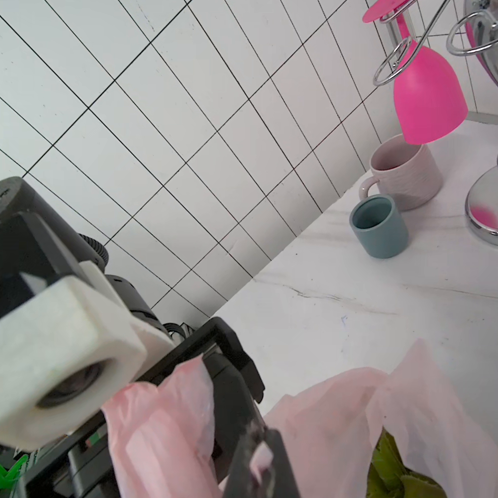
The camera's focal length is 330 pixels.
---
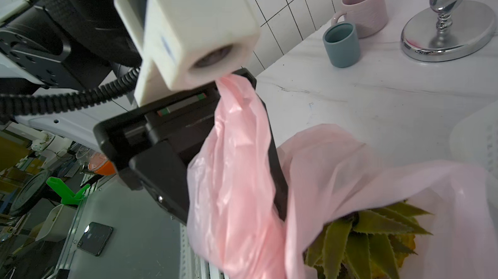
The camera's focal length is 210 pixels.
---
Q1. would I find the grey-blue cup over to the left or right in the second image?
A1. Right

